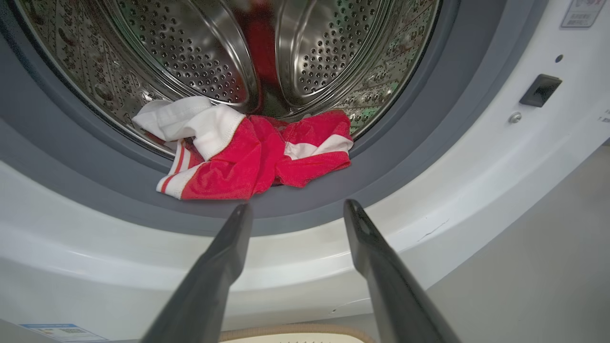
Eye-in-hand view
From the lens, the washing machine at (476, 157) is about 0.188 metres away.
Of the surface at (395, 304) and the grey seal at (405, 143), the shallower in depth is the surface at (395, 304).
The depth of the surface at (509, 206) is 0.220 metres.
Comparing the surface at (119, 210) and the clothes at (238, 162), the more distant object is the clothes at (238, 162).
Of the surface at (508, 227) and the surface at (381, 172), the one nearer the lens is the surface at (381, 172).
